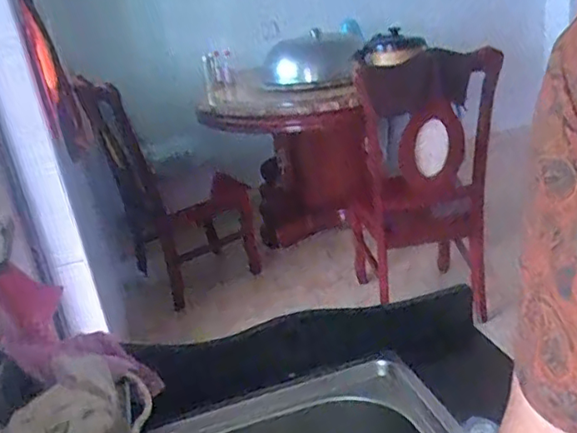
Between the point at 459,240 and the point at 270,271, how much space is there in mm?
1070

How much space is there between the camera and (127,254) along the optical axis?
2649 millimetres

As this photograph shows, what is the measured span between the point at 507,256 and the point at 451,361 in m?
1.44

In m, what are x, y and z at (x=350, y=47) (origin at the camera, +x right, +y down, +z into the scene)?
(0.252, -0.684, 2.389)

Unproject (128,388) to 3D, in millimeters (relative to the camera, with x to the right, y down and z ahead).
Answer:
(-175, 188, 649)

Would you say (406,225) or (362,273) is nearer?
(406,225)

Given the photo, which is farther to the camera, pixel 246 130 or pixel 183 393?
pixel 246 130

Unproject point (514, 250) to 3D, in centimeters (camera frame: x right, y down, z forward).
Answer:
(85.6, 12.8, 224.5)

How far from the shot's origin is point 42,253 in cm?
183.0

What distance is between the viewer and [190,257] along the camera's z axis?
255.5 centimetres

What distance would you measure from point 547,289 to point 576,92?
0.343ft

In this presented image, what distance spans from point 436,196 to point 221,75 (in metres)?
1.14

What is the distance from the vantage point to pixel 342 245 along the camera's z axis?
8.432ft

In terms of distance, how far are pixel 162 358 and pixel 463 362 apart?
400 mm

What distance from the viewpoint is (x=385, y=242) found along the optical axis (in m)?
1.94

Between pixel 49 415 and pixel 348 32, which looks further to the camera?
pixel 348 32

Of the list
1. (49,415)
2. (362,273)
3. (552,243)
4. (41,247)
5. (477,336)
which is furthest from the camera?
(362,273)

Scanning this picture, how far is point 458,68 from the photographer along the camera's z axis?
158.4 centimetres

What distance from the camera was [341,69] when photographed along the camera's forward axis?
7.811 ft

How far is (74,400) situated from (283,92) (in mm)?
1945

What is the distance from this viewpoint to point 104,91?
1954 millimetres

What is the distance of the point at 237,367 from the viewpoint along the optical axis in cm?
73.9

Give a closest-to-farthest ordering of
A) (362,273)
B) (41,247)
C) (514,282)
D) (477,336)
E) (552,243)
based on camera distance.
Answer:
(552,243), (477,336), (41,247), (514,282), (362,273)
